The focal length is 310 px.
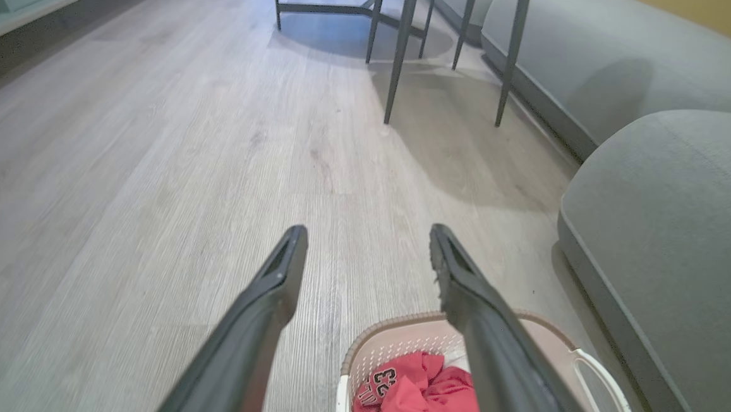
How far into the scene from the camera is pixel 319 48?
135.8cm

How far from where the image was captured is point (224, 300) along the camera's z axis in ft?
1.765

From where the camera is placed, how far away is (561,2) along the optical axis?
982 millimetres

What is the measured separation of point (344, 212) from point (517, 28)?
749mm

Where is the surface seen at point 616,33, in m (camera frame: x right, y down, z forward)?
(0.684, -0.468, 0.766)

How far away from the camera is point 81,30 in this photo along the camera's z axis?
1.320 meters

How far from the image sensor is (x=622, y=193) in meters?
0.449

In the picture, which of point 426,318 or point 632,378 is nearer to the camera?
point 426,318

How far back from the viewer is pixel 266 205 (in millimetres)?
697

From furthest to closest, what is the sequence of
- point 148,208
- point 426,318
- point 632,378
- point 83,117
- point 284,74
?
point 284,74
point 83,117
point 148,208
point 632,378
point 426,318

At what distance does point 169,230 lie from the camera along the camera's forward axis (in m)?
0.632

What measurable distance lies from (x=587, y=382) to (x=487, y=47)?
4.799 feet

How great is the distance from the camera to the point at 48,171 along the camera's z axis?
721mm

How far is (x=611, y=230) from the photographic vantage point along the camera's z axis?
1.532 ft

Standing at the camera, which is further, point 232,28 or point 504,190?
point 232,28

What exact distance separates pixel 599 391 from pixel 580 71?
87.3cm

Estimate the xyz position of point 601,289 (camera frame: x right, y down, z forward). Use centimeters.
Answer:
(38.5, 13.7, 48.4)

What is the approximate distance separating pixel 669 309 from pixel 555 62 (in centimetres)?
85.5

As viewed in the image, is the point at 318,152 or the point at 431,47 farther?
the point at 431,47

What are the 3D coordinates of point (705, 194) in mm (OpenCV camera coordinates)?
(428, -13, 352)

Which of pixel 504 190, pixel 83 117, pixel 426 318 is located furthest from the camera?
pixel 83 117

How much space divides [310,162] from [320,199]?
0.138 m

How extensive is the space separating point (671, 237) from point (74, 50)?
186.6 cm
